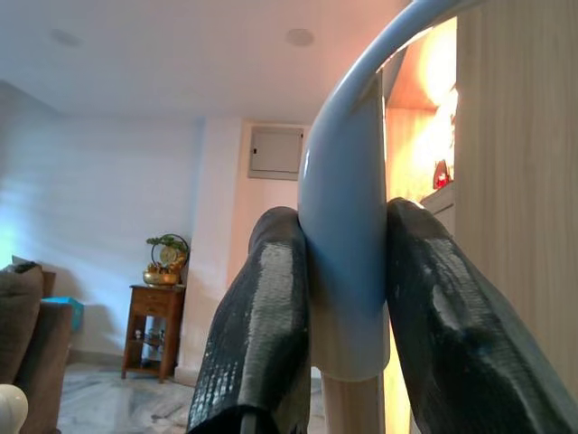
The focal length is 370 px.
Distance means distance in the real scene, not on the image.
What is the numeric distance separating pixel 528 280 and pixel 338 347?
0.989 m

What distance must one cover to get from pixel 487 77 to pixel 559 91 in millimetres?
179

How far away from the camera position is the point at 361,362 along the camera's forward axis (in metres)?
0.092

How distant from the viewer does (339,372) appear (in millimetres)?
97

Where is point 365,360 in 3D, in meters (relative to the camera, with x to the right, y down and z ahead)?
(0.019, 0.038, 0.092)

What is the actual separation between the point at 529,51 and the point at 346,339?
3.791ft

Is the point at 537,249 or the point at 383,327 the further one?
the point at 537,249

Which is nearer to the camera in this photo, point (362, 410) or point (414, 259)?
point (414, 259)

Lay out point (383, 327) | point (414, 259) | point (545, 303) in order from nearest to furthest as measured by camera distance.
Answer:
point (414, 259)
point (383, 327)
point (545, 303)

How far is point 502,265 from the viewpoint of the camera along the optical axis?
2.947ft

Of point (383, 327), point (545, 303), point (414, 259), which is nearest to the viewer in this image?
point (414, 259)

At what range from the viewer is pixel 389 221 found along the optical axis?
0.086 m

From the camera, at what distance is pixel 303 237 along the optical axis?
0.282 ft

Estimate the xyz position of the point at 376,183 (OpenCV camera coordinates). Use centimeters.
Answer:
(2.0, -0.6, 8.5)

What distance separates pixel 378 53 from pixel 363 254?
0.042 m

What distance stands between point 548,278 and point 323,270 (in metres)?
1.024

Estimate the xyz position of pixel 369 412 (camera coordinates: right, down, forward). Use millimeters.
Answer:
(22, 56, 100)

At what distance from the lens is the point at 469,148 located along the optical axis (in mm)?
945

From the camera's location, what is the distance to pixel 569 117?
3.037 feet

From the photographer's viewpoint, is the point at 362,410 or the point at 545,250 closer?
the point at 362,410

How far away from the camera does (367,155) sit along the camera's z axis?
8.3 cm

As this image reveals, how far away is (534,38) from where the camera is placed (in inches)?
37.87
